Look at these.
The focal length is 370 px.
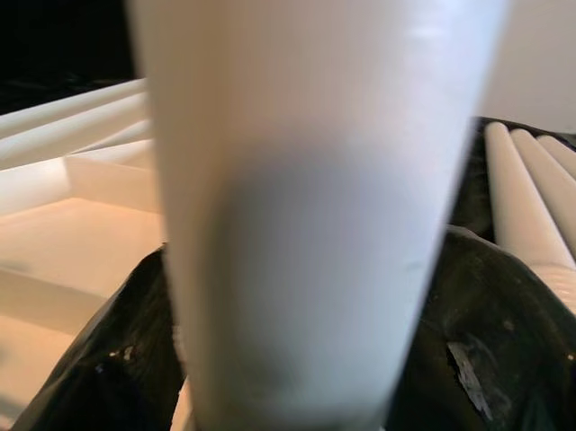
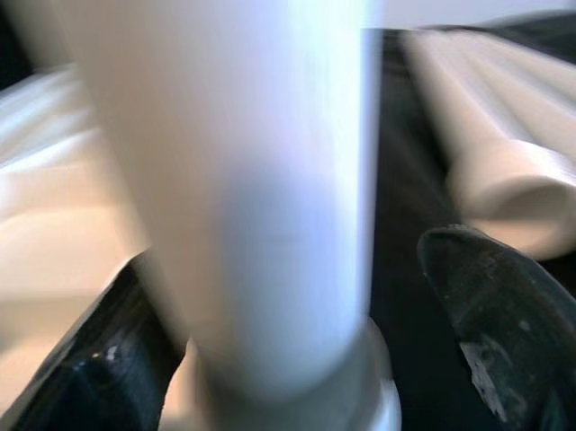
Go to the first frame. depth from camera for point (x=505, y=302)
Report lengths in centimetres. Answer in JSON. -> {"estimate_cm": 6.1}
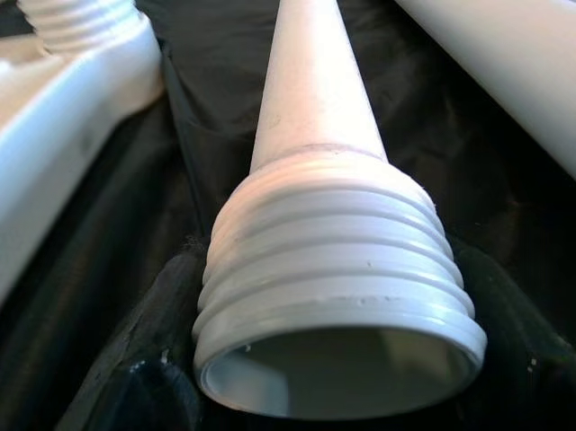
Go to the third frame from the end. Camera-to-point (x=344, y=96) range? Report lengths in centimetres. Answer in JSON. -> {"estimate_cm": 6.2}
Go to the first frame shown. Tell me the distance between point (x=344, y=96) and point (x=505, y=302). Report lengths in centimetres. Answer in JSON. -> {"estimate_cm": 4.5}
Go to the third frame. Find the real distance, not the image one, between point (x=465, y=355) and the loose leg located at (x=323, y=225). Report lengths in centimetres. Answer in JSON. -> {"estimate_cm": 3.3}
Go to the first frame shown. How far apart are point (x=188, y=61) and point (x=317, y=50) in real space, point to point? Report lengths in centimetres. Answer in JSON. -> {"estimate_cm": 2.3}
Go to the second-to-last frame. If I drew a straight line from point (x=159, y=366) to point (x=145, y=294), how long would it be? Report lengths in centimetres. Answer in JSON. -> {"estimate_cm": 1.4}
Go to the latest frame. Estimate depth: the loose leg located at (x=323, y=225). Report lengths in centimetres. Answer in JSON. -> {"estimate_cm": 5.7}
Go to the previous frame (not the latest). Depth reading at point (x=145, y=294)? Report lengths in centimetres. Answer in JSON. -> {"estimate_cm": 6.7}
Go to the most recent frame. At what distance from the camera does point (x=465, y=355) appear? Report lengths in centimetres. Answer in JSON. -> {"estimate_cm": 6.1}
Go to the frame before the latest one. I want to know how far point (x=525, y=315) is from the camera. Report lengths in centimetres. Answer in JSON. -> {"estimate_cm": 6.2}
